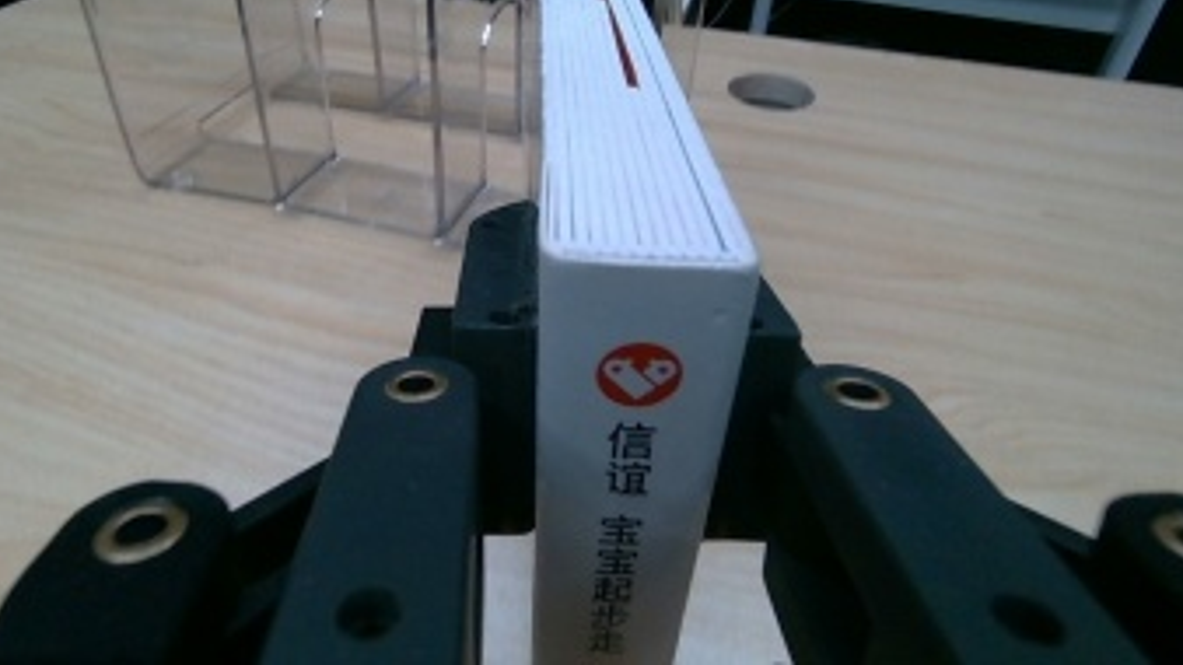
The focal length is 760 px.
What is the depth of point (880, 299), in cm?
29.8
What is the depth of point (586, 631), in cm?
8.4
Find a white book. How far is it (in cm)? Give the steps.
Location: (638, 260)
Opposite edges: (540, 275), (757, 273)
Span in pixels = sqrt((757 - 540)**2 + (275 - 273)**2) = 217 px
Real span ~ 1.8 cm
Distance = focal length * real span / span in pixels = 760 * 1.8 / 217 = 6.3 cm
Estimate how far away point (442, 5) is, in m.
0.27
